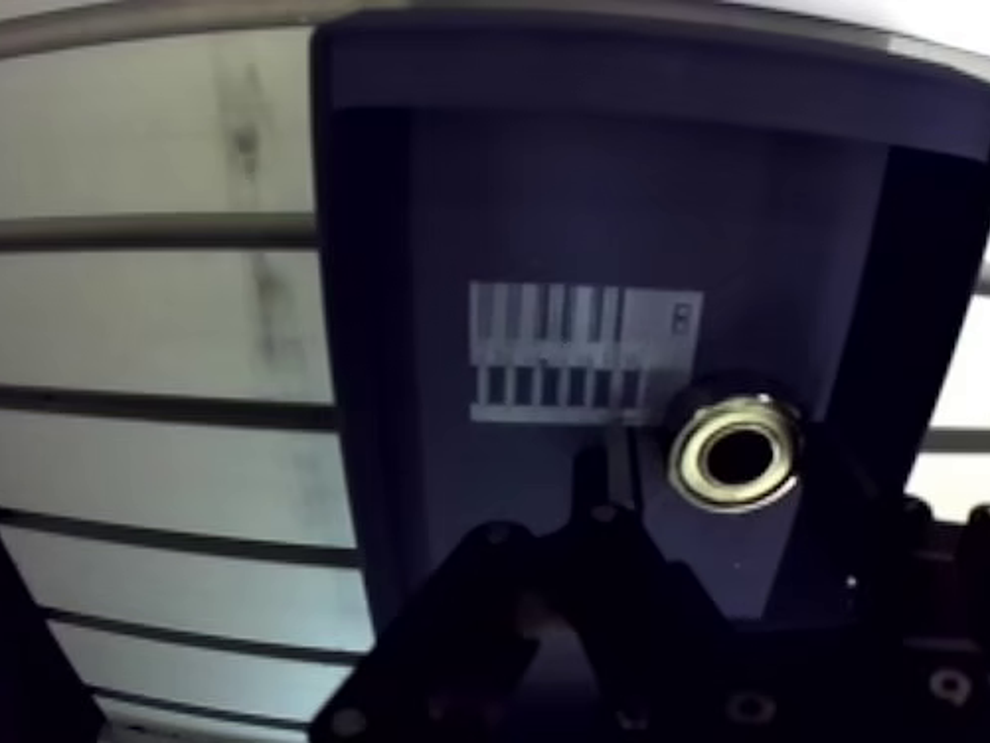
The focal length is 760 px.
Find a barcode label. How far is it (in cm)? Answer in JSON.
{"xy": [583, 354], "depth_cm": 16.9}
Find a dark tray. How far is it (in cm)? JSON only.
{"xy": [550, 200], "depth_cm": 15.0}
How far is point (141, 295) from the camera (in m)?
0.16
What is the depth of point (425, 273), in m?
0.16
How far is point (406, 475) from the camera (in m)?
0.18
